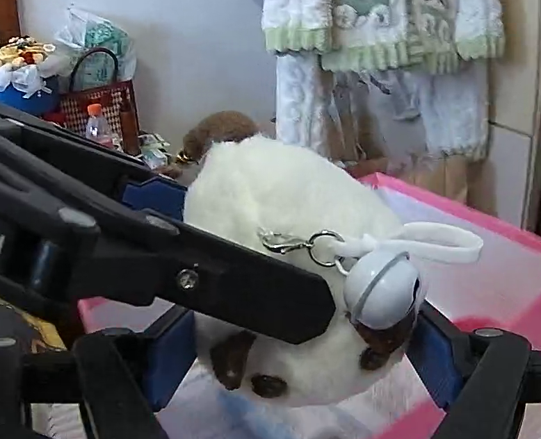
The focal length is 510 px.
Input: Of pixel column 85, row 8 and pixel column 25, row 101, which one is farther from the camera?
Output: Pixel column 85, row 8.
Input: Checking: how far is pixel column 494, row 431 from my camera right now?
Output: 0.063 m.
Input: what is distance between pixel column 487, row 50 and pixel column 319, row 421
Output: 1.021 m.
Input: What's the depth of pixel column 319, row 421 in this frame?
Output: 0.314 m.
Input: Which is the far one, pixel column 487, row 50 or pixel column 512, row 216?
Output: Pixel column 512, row 216.
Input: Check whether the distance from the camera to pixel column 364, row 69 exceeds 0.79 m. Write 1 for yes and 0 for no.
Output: 1
